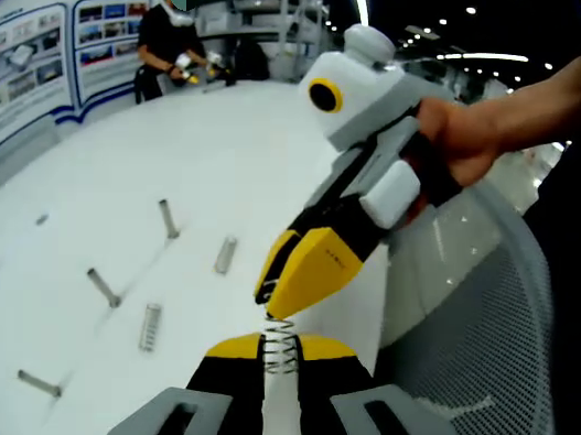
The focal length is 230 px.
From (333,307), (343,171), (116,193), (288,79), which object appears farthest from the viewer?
(288,79)

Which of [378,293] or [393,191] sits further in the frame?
[378,293]

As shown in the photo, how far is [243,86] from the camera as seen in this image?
4.288ft

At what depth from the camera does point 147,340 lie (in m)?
0.171

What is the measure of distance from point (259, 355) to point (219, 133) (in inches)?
23.59

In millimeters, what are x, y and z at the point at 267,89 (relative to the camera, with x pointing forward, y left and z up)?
(1222, 124, 750)

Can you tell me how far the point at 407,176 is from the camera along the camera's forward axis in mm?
104

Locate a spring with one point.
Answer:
(279, 326)

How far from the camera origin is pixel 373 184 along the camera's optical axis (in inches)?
4.12

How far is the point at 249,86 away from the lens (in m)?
1.298

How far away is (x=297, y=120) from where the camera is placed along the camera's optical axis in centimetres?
72.5

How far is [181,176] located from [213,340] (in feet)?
1.036

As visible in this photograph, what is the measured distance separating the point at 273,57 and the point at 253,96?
1.341m

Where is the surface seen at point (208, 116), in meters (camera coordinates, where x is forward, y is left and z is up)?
(0.722, 0.276, 0.354)

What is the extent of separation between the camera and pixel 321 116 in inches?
6.10

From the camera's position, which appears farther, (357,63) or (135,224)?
(135,224)

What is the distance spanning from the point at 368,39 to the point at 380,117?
0.187 ft

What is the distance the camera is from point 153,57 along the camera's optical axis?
0.894 m
